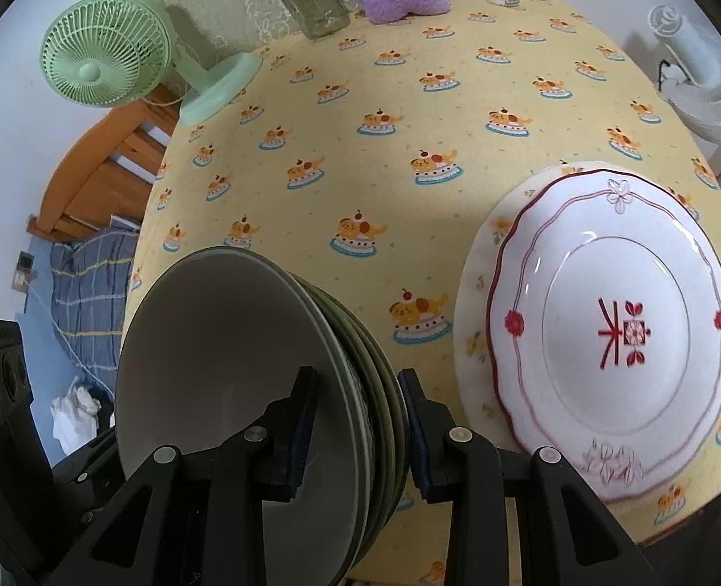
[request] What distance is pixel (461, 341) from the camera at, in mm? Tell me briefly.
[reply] The depth of pixel (461, 341) is 141 millimetres.
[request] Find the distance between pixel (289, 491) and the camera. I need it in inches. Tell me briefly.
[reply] Pixel (289, 491) is at a depth of 2.4 inches.
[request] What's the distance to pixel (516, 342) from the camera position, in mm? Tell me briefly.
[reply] Pixel (516, 342) lies at roughly 125 millimetres from the camera.
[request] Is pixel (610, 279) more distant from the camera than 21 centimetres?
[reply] Nope.
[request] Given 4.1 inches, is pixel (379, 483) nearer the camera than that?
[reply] Yep.
